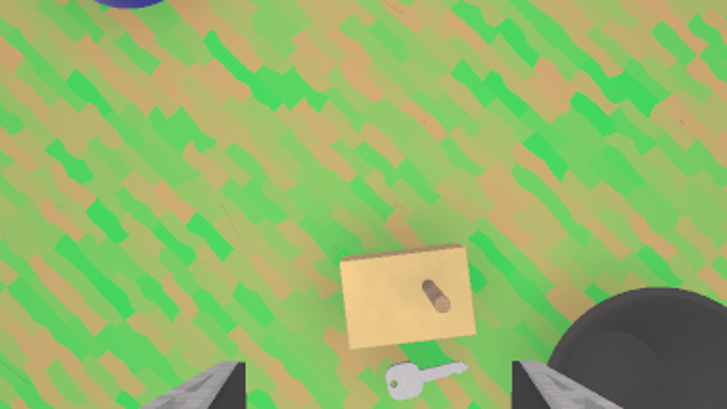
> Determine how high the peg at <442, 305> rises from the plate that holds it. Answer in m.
0.06 m
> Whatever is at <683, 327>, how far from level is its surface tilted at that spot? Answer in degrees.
62°
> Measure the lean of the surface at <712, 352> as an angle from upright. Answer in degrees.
28°
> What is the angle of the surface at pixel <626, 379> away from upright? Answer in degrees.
90°
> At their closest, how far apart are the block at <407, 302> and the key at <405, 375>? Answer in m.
0.02 m
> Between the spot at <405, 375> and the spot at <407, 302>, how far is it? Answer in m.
0.06 m
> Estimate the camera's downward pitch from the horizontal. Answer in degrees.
89°
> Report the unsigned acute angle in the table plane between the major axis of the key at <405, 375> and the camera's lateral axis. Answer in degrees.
13°
